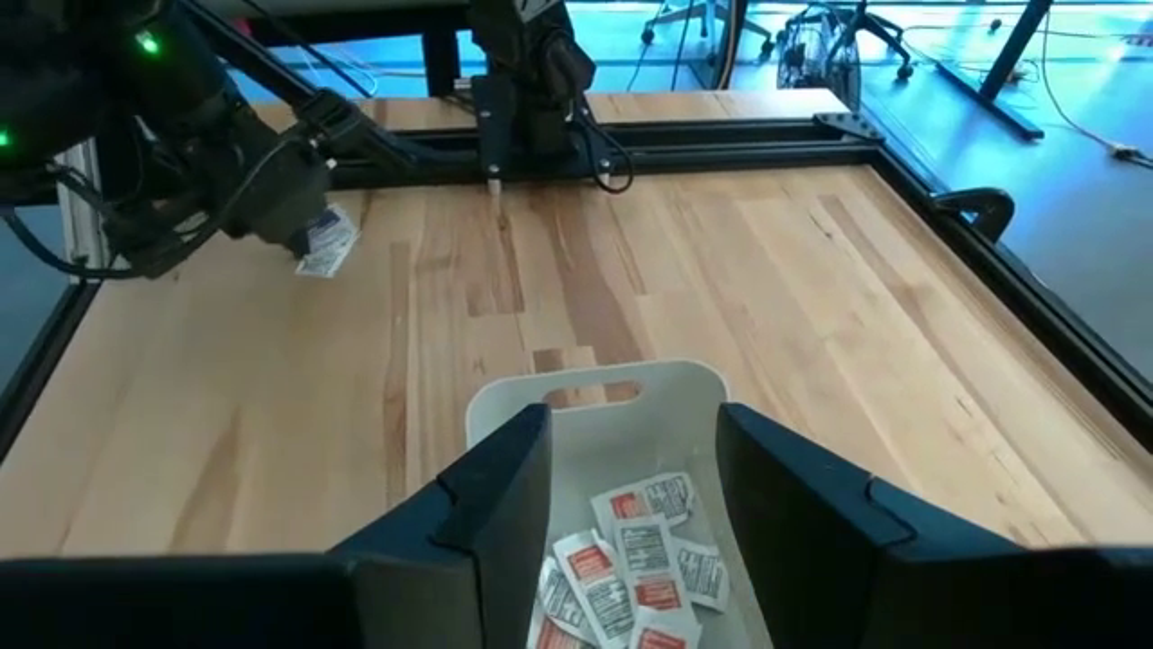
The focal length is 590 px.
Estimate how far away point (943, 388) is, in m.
0.43
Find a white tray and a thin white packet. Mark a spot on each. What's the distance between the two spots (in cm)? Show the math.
White tray: pixel (645, 435), depth ≈ 35.4 cm
Thin white packet: pixel (586, 557), depth ≈ 31.4 cm
Difference in the image plane ≈ 6.9 cm
Depth difference = 35.4 - 31.4 = 4.0 cm
Straight-line distance = sqrt(difference in the image plane^2 + depth difference^2) = sqrt(6.9^2 + 4.0^2) = 8.0 cm
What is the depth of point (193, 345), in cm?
40.5
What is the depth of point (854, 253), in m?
0.53
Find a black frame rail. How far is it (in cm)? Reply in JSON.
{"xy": [831, 141], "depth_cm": 64.2}
